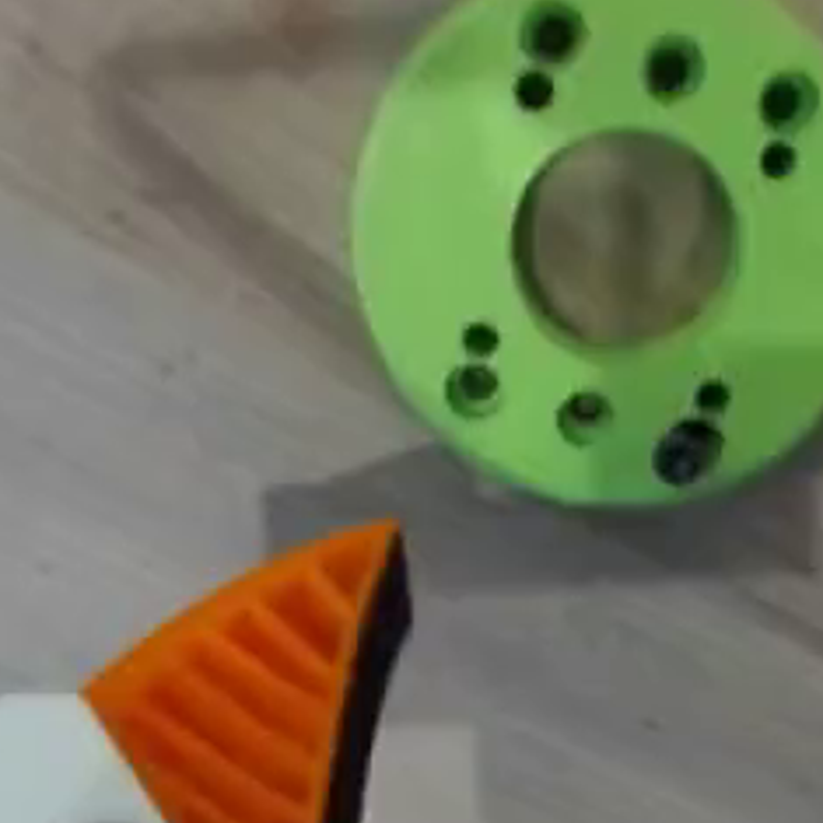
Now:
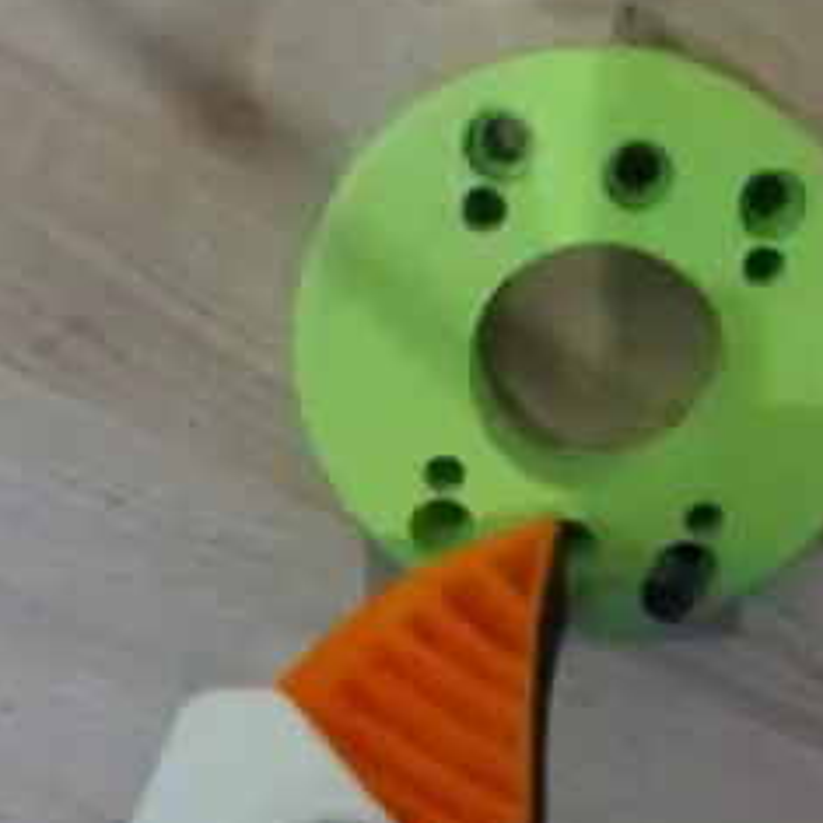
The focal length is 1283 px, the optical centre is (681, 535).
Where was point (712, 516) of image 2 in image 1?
[720, 396]
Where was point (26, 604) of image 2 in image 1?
[73, 464]
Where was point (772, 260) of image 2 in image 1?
[785, 157]
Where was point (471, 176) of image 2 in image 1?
[525, 59]
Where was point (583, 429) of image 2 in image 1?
[607, 313]
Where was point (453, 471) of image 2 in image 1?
[489, 338]
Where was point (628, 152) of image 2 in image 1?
[665, 47]
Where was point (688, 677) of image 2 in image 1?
[686, 570]
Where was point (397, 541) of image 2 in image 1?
[434, 401]
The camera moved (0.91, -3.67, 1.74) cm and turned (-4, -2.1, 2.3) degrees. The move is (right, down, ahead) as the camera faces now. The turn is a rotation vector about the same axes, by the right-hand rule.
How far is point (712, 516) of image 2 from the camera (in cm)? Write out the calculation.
Same point in image 1: (720, 396)
Lens distortion: small
Without the rotation = (720, 396) rotated by (4, 2.1, -2.3) degrees = (760, 302)
Shift in y = 302 - 516 = -214 px
Pixels from centre = 302 - 535 = -233 px
Depth = (focal length * move down - pixels from centre * move ahead) / shift = (1283 * (-3.67) - (-233) * 1.74) / (-214) = (-4708.61 - (-405.42)) / (-214) = -4303.19 / (-214) = 20.1 cm
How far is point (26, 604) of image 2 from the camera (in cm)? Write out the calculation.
Same point in image 1: (73, 464)
Lens distortion: small
Without the rotation = (73, 464) rotated by (4, 2.1, -2.3) degrees = (122, 399)
Shift in y = 399 - 604 = -205 px
Pixels from centre = 399 - 535 = -136 px
Depth = (focal length * move down - pixels from centre * move ahead) / shift = (1283 * (-3.67) - (-136) * 1.74) / (-205) = (-4708.61 - (-236.64)) / (-205) = -4471.97 / (-205) = 21.8 cm
